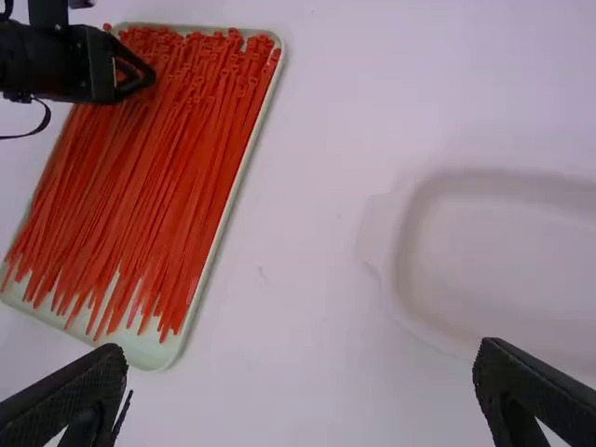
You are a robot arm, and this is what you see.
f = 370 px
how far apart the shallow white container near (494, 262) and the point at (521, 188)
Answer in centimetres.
Around 6.2 centimetres.
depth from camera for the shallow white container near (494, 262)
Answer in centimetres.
Somewhere near 28.9 centimetres.
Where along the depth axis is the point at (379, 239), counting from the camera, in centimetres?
The depth is 28.0 centimetres.
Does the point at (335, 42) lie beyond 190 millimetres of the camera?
yes
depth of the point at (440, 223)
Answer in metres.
0.307 metres or so.
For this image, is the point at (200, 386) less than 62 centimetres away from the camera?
yes
